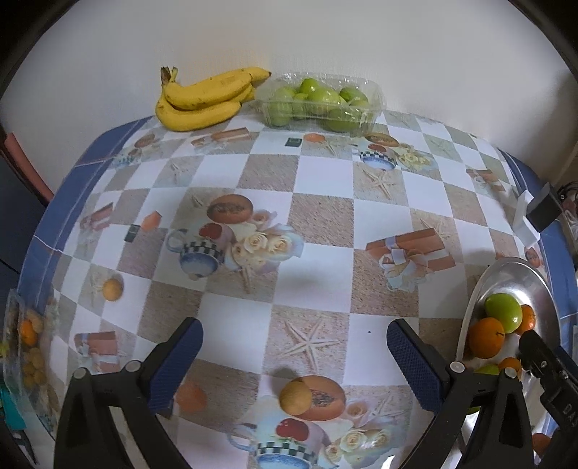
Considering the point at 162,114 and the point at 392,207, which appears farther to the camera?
the point at 162,114

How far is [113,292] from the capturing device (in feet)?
0.580

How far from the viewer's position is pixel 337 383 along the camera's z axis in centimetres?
15.4

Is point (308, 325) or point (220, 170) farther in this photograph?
point (220, 170)

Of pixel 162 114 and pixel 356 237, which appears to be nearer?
pixel 356 237

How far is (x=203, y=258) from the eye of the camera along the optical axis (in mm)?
206

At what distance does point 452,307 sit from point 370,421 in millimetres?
132

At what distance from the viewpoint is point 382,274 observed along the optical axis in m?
0.192

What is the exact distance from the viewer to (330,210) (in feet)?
0.735

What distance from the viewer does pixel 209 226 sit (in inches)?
8.72

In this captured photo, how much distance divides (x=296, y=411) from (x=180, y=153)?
35.7cm

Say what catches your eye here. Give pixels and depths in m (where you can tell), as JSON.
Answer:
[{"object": "small round tan fruit", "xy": [295, 398], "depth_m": 0.133}, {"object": "bowl", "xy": [506, 274]}]

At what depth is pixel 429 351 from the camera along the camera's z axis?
7.3cm

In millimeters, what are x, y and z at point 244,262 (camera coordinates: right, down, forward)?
(-45, 8, 203)

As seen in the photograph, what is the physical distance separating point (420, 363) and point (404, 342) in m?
0.017

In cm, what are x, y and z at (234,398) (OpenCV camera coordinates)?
(-4.8, 11.8, 15.0)

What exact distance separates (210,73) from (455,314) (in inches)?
21.47

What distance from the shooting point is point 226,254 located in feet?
0.679
